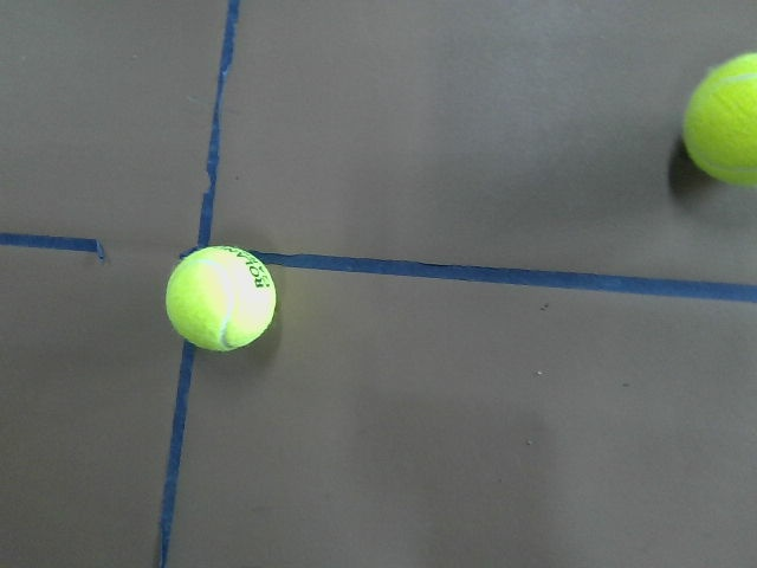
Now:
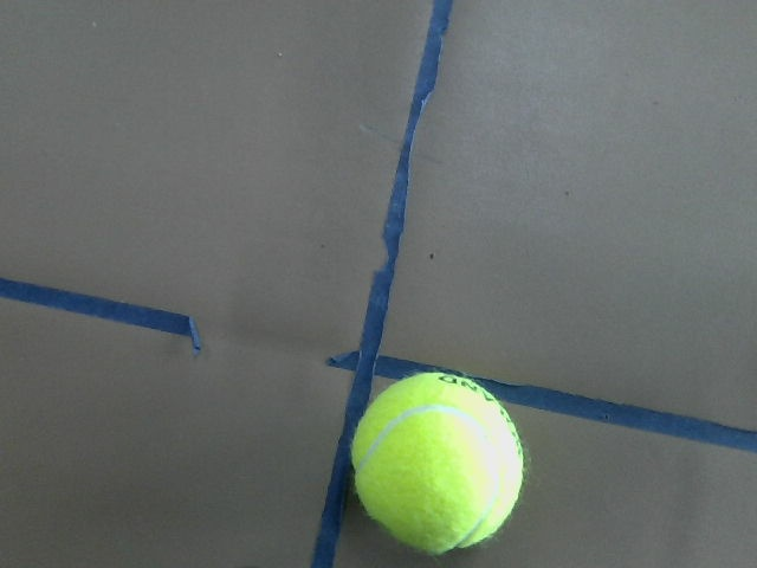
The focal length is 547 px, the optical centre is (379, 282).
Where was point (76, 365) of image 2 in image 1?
[36, 279]
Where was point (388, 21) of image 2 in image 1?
[201, 21]
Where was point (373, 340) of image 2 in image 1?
[204, 238]
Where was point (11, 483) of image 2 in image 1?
[8, 355]
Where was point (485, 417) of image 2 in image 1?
[231, 264]
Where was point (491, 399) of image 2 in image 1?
[244, 256]
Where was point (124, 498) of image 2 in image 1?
[70, 356]
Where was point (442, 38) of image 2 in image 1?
[235, 25]
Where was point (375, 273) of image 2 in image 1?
[203, 194]
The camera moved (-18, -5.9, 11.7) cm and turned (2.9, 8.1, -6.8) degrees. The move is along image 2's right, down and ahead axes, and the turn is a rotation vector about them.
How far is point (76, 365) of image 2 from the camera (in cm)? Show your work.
In image 1: (36, 279)
Lens distortion: small
With the camera's turn undone = (36, 279) rotated by (-2.9, -8.1, 6.8) degrees = (-81, 258)
Disparity in x = -81 − 76 = -157 px
Pixels from centre = -81 − 379 = -460 px
Depth = (focal length × move right − pixels from centre × move ahead) / disparity = (547 × (-18) − (-460) × 11.7) / (-157) = (-9846 − (-5382)) / (-157) = -4464 / (-157) = 28.4 cm
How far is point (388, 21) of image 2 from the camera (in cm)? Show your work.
In image 1: (201, 21)
Lens distortion: small
With the camera's turn undone = (201, 21) rotated by (-2.9, -8.1, 6.8) degrees = (149, 17)
Disparity in x = 149 − 388 = -239 px
Pixels from centre = 149 − 379 = -230 px
Depth = (focal length × move right − pixels from centre × move ahead) / disparity = (547 × (-18) − (-230) × 11.7) / (-239) = (-9846 − (-2691)) / (-239) = -7155 / (-239) = 29.9 cm
